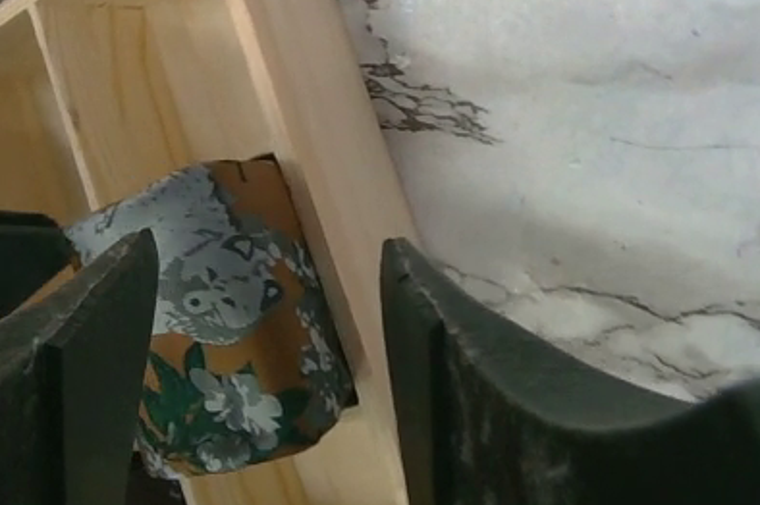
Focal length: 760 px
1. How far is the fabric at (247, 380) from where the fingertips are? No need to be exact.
0.04 meters.
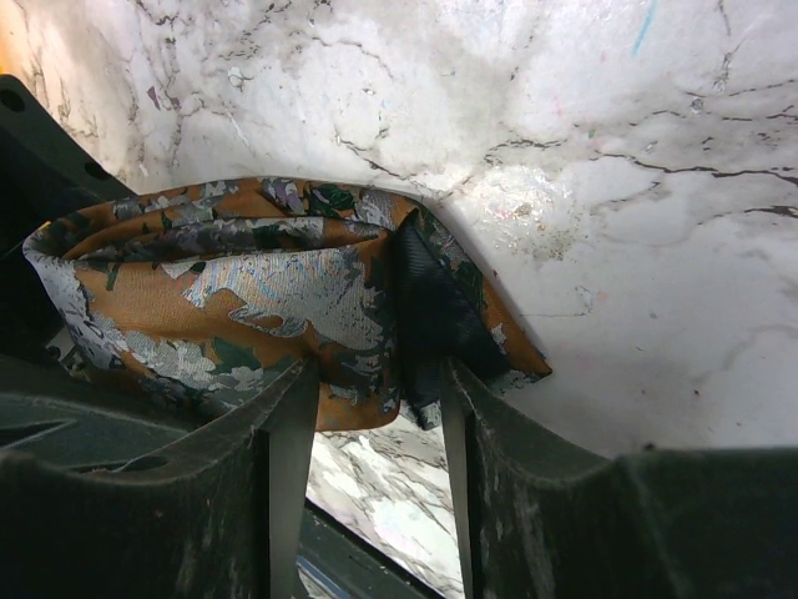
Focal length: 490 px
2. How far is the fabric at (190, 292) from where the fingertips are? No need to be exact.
0.06 meters.
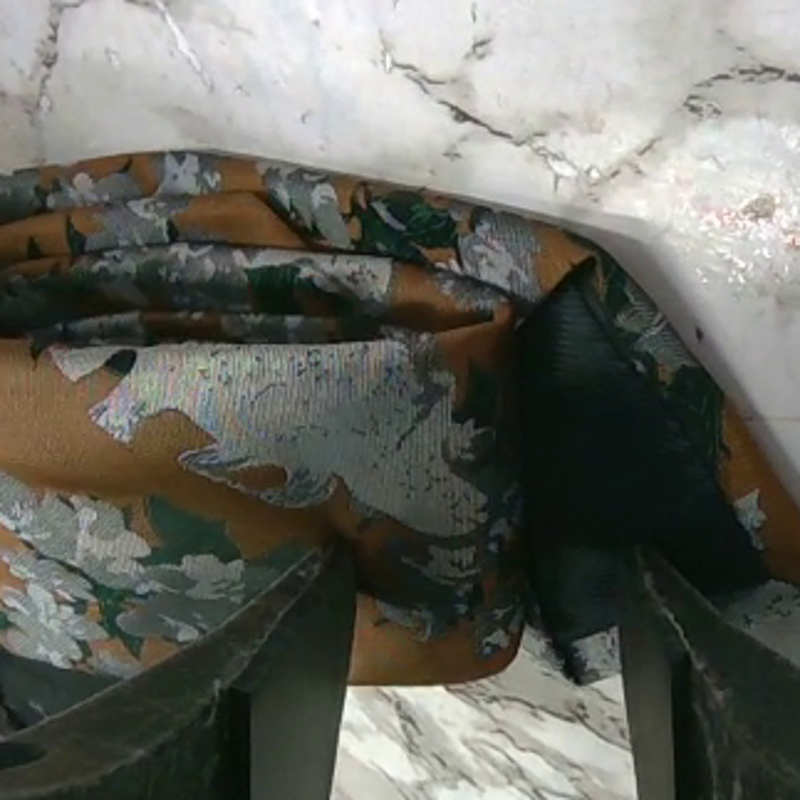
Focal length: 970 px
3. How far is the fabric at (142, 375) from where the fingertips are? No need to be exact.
0.06 meters.
